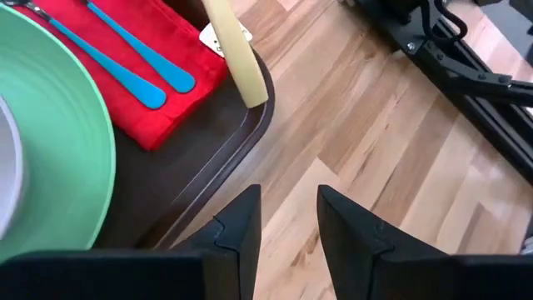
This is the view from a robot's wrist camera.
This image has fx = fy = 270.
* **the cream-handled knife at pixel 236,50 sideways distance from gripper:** 3 centimetres left
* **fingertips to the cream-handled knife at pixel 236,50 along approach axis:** 8 centimetres
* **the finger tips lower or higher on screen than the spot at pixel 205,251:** higher
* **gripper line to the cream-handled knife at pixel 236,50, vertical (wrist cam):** 6 centimetres up
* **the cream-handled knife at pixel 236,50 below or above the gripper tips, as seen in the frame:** above
